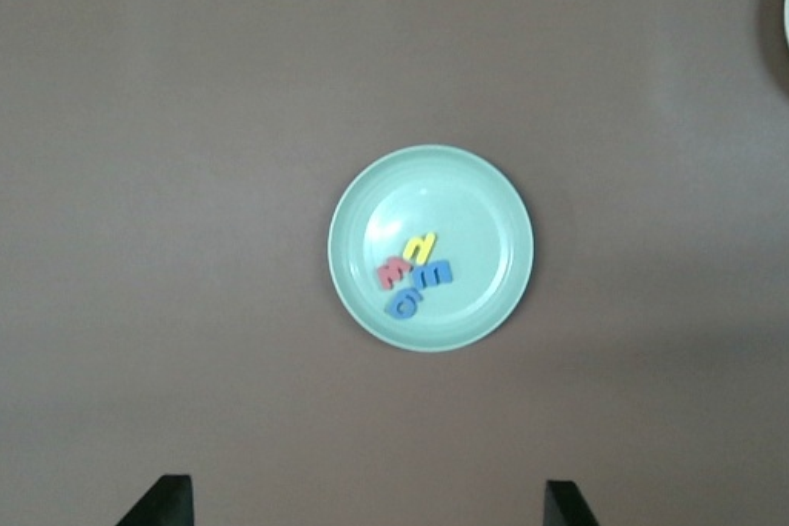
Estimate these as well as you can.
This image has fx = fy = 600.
From the image, the width of the plate near (431, 233) is estimated at 20.2cm.
The depth of the plate near (431, 233) is 60.0cm.
